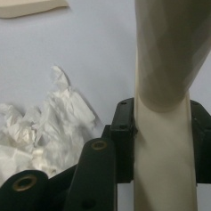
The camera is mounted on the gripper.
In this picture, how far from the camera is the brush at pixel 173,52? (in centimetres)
5.2cm.
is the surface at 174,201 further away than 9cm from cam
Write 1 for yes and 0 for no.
0
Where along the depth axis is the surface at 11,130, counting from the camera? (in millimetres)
181mm.
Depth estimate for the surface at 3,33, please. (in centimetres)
25.1cm.
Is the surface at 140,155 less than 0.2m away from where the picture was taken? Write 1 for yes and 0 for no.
1
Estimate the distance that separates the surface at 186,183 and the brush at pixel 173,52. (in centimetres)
5.2cm.
